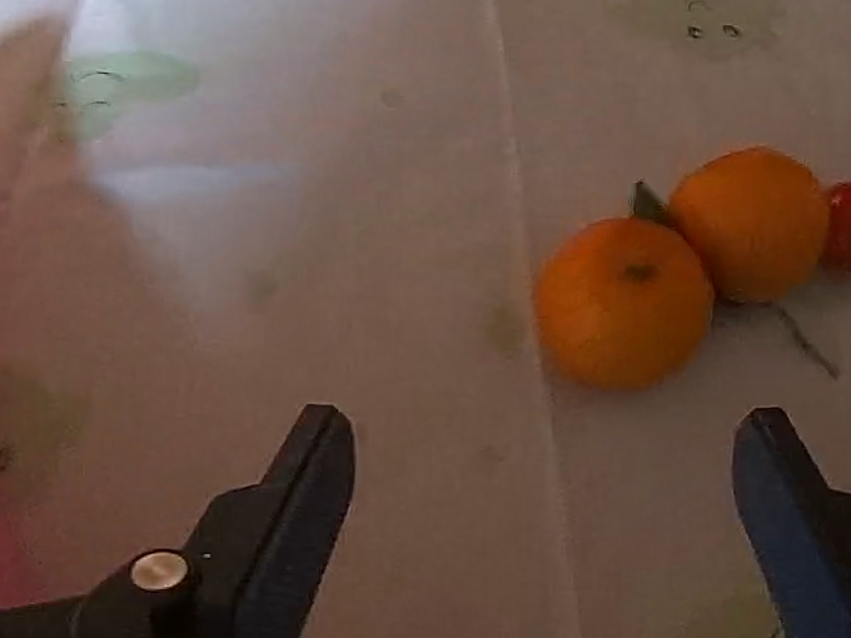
The orange at (x=626, y=300) is roughly 4 centimeters across.
